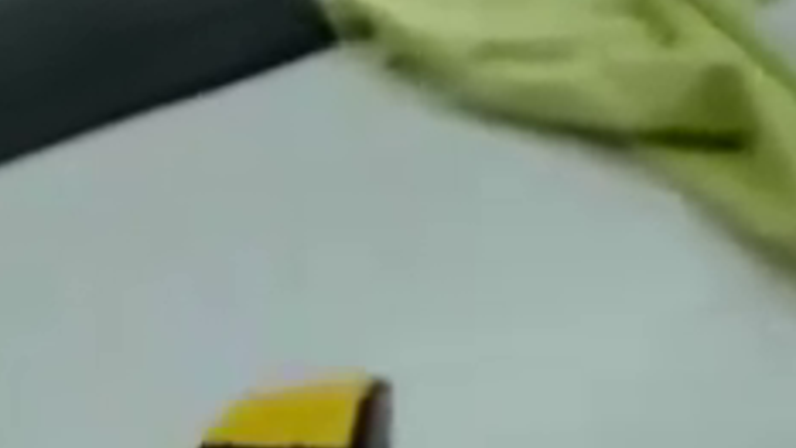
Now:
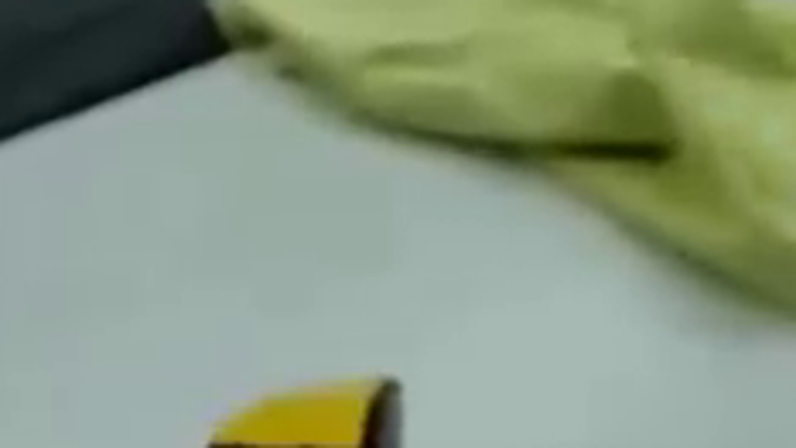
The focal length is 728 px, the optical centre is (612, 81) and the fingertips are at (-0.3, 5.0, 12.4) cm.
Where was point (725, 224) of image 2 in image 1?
out of view
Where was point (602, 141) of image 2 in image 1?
[693, 131]
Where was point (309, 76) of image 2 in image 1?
[417, 68]
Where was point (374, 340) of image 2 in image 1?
[438, 329]
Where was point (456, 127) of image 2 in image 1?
[558, 116]
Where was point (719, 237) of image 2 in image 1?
out of view
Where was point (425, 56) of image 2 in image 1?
[524, 50]
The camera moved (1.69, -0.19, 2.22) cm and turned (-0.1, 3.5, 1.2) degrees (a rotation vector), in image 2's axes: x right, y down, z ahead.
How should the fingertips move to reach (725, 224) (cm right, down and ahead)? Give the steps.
In image 1: out of view, so can't triangulate
Depth by eye: about 22.3 cm
Right of the camera: about 3.6 cm
Down from the camera: about 4.5 cm
From the fingertips = (right, down, depth) - fingertips = (3.6, 4.5, 22.3) - (-0.3, 5.0, 12.4) = (3.9, -0.5, 9.9) cm
Between the fingers? no
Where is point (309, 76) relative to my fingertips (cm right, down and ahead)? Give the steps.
In image 1: (417, 68)
Lens distortion: too large to triangulate
Depth by eye: about 25.7 cm
Right of the camera: about -11.4 cm
Down from the camera: about -0.2 cm
From the fingertips = (right, down, depth) - fingertips = (-11.4, -0.2, 25.7) - (-0.3, 5.0, 12.4) = (-11.1, -5.2, 13.3) cm
Between the fingers? no
